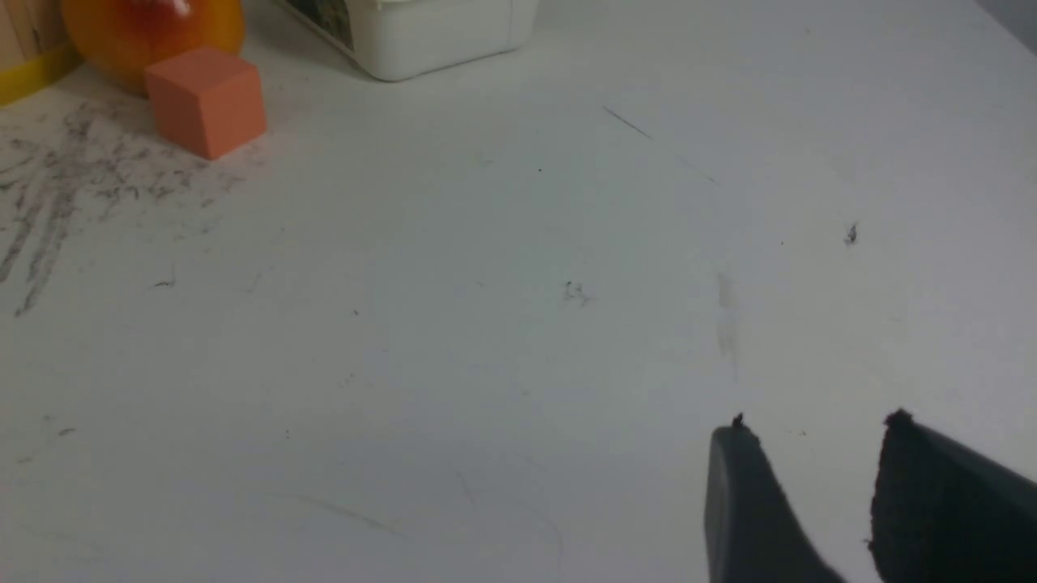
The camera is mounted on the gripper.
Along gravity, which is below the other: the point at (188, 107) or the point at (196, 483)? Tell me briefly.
It's the point at (196, 483).

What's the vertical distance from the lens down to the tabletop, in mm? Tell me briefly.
It's 212 millimeters up.

